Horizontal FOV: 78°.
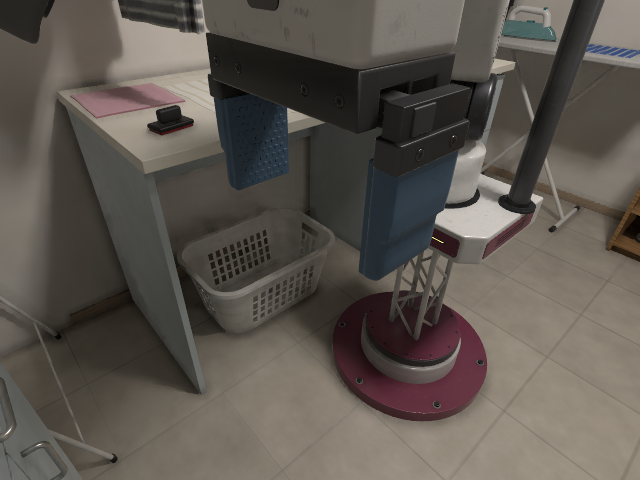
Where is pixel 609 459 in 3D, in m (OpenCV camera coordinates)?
(0.863, 0.654, 1.179)

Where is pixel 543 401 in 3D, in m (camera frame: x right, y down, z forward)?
(0.752, 0.544, 1.332)

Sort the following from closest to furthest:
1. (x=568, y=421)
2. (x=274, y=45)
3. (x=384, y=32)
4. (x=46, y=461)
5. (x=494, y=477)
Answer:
(x=384, y=32)
(x=274, y=45)
(x=46, y=461)
(x=494, y=477)
(x=568, y=421)

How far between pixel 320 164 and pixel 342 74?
73.88 inches

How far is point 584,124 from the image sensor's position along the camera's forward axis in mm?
2251

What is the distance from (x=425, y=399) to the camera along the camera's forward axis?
127.9 centimetres

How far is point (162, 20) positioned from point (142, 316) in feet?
3.636

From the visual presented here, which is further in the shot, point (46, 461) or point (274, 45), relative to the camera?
point (46, 461)

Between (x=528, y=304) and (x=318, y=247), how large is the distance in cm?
94.1

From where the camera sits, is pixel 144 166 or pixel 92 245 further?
pixel 92 245

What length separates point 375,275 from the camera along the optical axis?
161 millimetres

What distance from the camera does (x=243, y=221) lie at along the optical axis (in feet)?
5.603

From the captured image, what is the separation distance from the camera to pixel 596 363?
4.801 ft

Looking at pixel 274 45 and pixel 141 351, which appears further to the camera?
pixel 141 351

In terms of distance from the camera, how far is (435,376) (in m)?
1.319

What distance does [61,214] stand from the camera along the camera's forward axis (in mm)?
1358

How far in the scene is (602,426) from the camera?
126.3 cm

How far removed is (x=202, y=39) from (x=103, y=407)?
1.297m

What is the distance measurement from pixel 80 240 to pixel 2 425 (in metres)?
0.994

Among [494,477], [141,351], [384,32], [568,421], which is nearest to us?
[384,32]

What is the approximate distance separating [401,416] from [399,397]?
56 millimetres

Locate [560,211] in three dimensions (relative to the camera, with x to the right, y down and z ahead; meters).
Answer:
(1.361, -0.161, 2.239)

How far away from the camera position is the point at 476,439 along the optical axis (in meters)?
1.221
